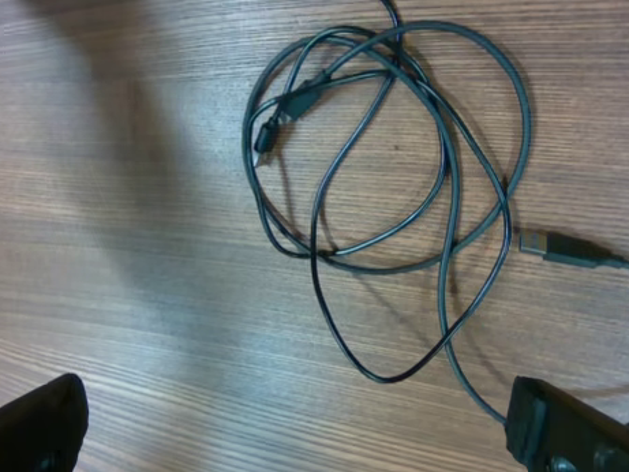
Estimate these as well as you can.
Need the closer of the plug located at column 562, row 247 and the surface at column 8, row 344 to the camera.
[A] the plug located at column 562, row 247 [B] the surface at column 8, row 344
[A]
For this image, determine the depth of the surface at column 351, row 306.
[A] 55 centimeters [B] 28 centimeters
[B]
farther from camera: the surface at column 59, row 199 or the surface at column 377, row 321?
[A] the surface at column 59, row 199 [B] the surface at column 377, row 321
[A]
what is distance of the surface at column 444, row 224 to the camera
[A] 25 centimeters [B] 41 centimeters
[A]
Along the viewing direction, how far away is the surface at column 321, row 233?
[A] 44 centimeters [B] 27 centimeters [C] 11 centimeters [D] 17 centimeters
[B]
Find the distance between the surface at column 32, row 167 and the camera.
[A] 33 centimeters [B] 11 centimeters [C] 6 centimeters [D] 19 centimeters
[A]
